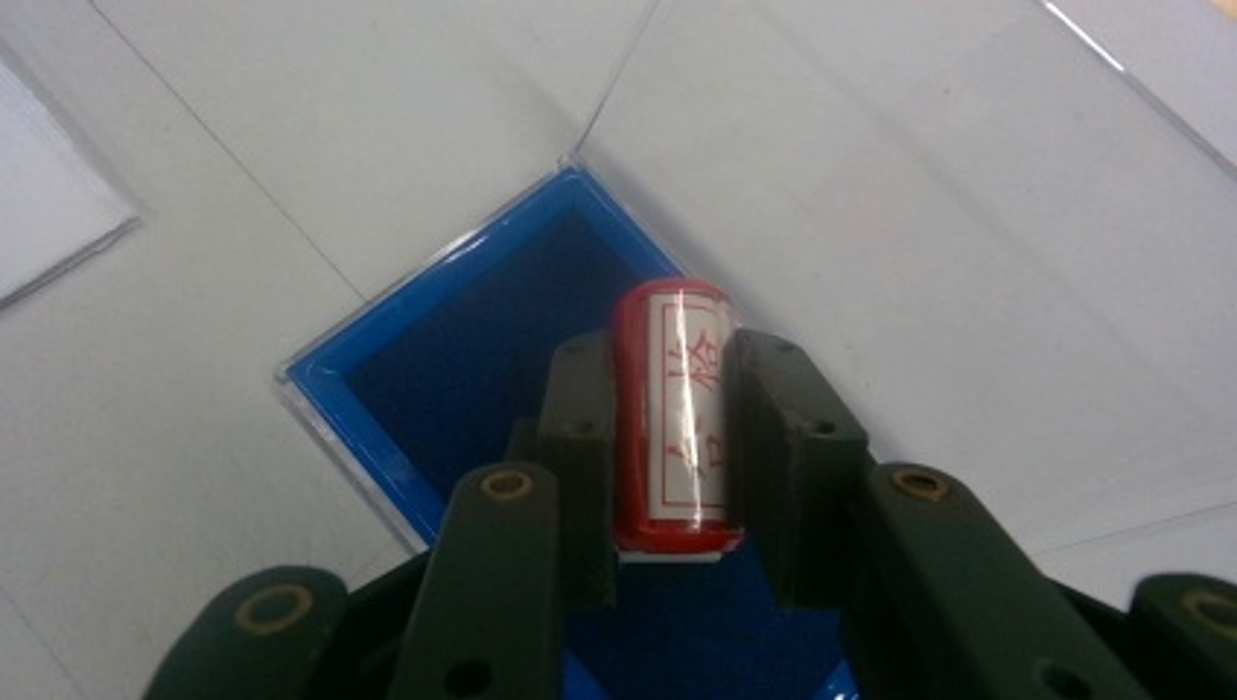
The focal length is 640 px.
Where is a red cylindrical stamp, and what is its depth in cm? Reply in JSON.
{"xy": [672, 316], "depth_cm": 9.5}
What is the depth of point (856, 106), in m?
0.196
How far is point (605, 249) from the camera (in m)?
0.153
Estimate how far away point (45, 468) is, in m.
0.135
